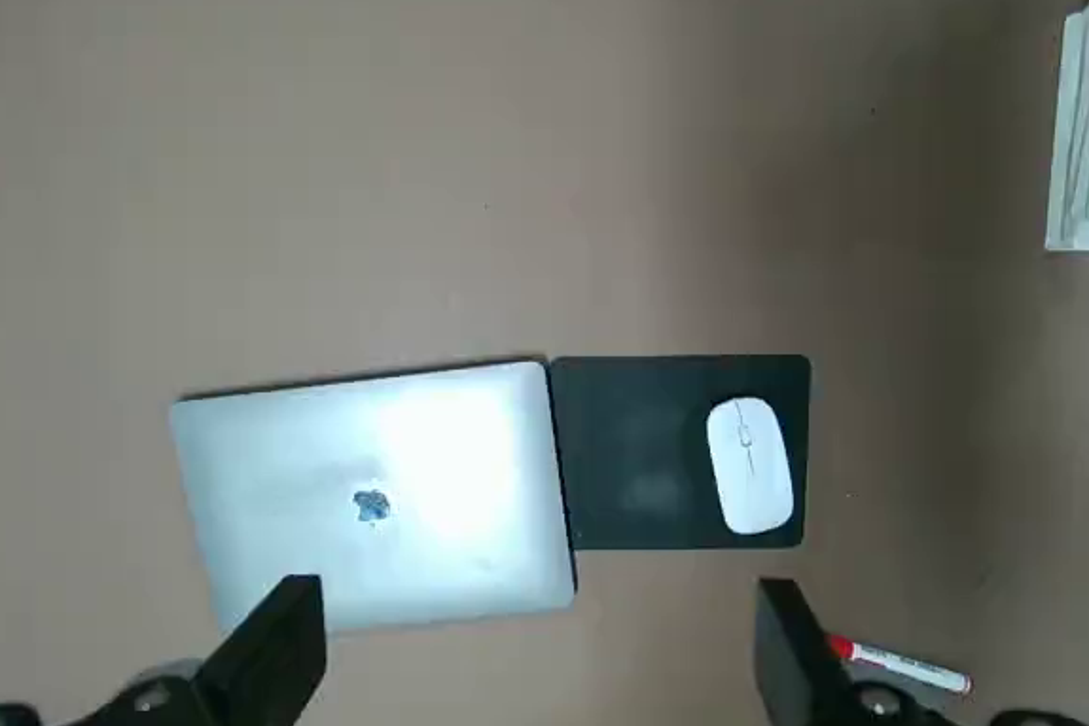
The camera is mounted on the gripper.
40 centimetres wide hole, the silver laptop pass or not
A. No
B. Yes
B
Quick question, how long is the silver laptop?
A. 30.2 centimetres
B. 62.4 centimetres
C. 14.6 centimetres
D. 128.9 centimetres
A
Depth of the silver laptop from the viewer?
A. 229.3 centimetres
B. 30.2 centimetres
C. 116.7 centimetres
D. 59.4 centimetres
D
